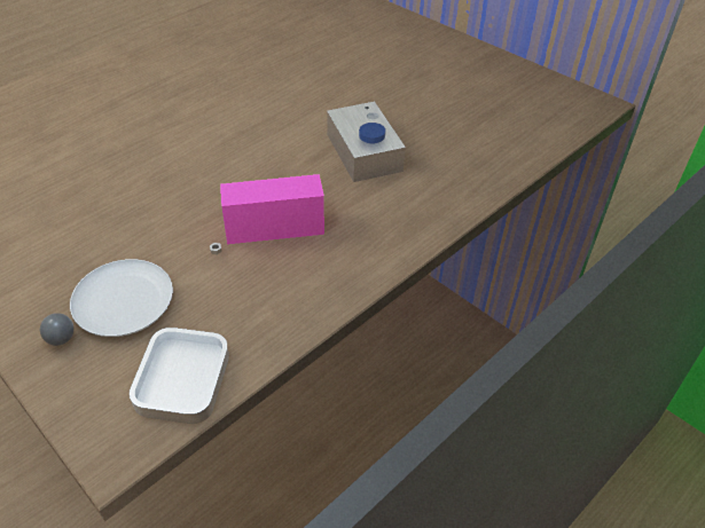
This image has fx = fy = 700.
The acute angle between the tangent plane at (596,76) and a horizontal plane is 90 deg.
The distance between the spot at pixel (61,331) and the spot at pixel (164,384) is 0.155 m.
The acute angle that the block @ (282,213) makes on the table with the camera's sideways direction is 10 deg.
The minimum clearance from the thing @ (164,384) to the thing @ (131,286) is 0.023 m.
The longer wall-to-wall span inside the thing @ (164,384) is 0.110 m.
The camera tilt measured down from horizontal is 46 deg.
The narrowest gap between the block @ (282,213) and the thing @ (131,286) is 0.107 m.
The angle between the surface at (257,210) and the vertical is 0 deg.
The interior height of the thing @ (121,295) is 0.013 m.
